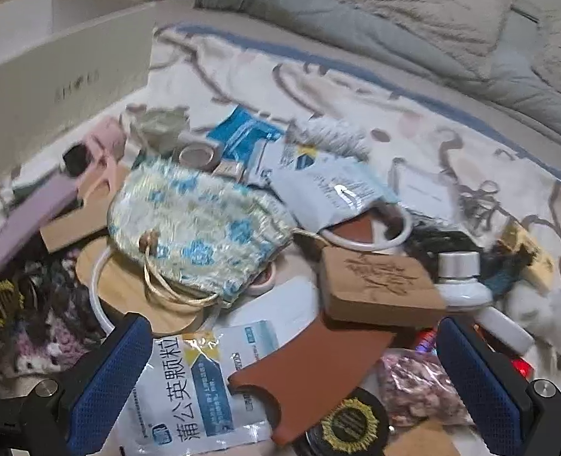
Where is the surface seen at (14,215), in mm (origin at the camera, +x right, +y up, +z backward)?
(-209, 8, -204)

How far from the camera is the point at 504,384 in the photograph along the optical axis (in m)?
0.064

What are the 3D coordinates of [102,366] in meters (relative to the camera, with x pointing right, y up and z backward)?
(-0.048, -0.037, -0.076)

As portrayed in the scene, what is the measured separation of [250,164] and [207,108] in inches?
5.43

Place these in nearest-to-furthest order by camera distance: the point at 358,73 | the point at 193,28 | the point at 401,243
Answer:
the point at 401,243 → the point at 358,73 → the point at 193,28

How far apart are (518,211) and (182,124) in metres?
0.380

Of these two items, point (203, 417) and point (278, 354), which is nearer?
point (203, 417)

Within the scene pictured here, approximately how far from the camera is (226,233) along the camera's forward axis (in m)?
0.221

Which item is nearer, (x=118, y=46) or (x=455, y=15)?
(x=118, y=46)

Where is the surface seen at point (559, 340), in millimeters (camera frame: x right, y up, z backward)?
(210, -88, -180)

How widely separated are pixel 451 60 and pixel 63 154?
2.323 feet

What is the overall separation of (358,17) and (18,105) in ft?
2.194

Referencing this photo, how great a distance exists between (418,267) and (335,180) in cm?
9.6

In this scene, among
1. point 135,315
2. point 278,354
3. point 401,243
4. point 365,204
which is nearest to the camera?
point 135,315

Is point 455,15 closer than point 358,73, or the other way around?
point 358,73

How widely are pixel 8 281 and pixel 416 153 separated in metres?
0.399

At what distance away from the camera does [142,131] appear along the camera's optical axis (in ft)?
0.988

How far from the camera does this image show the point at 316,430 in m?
0.146

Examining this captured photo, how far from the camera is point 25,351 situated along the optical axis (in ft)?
0.480

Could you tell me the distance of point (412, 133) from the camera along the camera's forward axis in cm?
37.1

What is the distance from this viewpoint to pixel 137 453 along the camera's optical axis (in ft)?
0.438

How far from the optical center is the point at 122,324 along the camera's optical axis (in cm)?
9.6

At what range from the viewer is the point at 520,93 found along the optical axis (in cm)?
55.6
